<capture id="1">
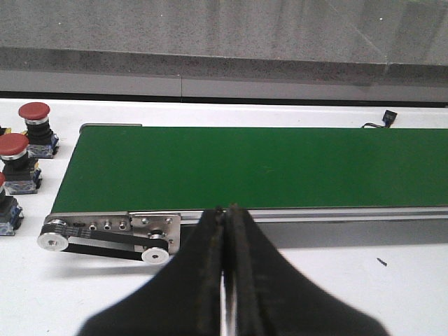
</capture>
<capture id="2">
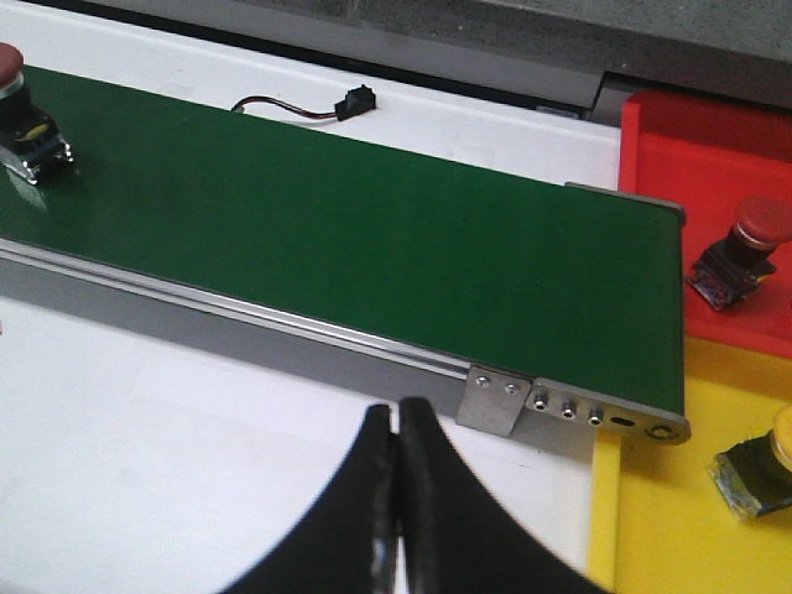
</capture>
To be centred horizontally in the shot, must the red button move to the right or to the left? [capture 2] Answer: left
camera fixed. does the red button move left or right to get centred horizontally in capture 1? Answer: right
